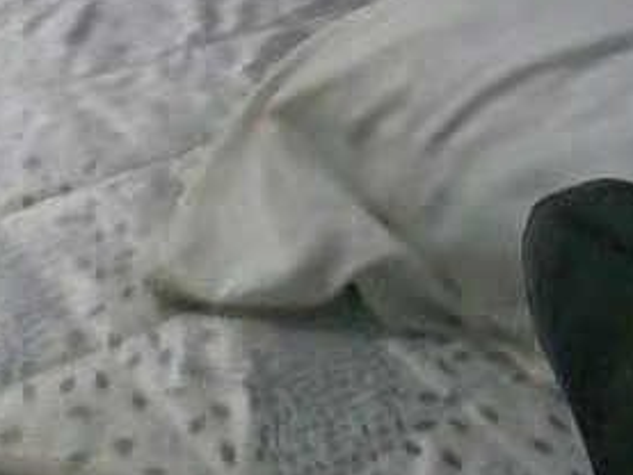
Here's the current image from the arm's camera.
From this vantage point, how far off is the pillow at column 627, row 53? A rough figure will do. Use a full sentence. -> From the lens, the pillow at column 627, row 53 is about 37 centimeters away.
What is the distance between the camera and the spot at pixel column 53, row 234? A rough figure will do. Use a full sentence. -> The spot at pixel column 53, row 234 appears at a camera distance of 45 centimeters.
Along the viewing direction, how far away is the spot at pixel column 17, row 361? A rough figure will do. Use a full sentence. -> From the lens, the spot at pixel column 17, row 361 is about 38 centimeters away.
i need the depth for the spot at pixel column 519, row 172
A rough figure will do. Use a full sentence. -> The spot at pixel column 519, row 172 appears at a camera distance of 37 centimeters.
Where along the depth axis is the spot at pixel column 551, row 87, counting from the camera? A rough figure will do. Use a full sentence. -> The spot at pixel column 551, row 87 sits 38 centimeters from the camera.
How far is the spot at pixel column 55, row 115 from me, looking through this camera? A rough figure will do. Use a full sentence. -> The camera is separated from the spot at pixel column 55, row 115 by 53 centimeters.
